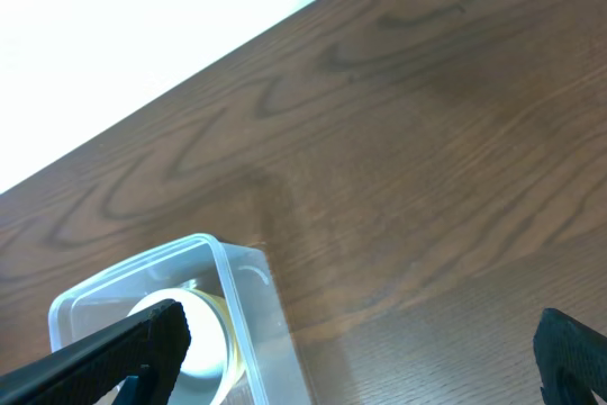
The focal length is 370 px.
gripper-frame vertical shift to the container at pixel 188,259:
4.4 in down
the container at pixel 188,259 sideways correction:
6.0 in to the left
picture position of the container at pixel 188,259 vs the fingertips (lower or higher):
higher
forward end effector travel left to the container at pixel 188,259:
8.0 in
